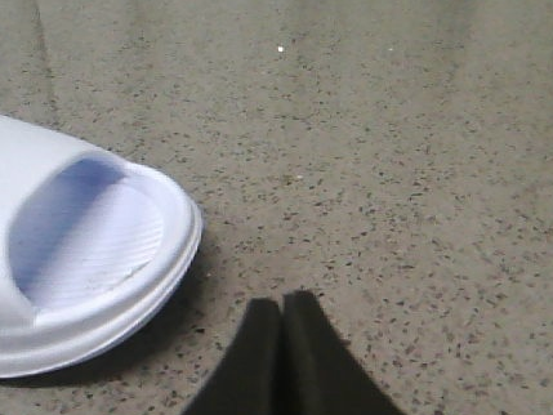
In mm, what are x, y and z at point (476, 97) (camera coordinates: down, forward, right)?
(-62, 350, 112)

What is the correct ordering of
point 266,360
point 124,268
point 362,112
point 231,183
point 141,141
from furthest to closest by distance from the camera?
1. point 362,112
2. point 141,141
3. point 231,183
4. point 124,268
5. point 266,360

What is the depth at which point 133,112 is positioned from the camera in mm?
336

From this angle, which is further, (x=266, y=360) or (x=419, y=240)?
(x=419, y=240)

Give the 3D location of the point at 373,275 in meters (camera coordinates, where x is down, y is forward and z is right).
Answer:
(0.024, 0.226, 0.034)

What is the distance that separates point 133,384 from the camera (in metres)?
0.187

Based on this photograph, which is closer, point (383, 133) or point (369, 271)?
point (369, 271)

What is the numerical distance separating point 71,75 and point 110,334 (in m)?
0.244

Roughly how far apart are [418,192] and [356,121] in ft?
0.232

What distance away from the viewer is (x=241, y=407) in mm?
79

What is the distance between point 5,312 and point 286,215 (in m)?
0.115

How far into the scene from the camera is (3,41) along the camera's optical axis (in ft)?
1.394

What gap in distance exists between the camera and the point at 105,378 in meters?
0.189

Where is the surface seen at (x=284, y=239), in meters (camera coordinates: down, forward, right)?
(0.012, 0.243, 0.003)

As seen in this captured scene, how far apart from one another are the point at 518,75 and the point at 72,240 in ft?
0.925

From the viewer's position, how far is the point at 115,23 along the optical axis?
459 millimetres

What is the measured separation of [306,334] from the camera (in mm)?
97

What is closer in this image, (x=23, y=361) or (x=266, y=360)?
(x=266, y=360)

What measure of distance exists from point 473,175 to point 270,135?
99 millimetres

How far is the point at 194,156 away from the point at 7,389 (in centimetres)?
13.9

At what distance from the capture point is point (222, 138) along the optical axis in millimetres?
312

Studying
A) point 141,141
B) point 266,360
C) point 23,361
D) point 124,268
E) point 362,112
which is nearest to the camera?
point 266,360

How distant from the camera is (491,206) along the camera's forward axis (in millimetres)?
260
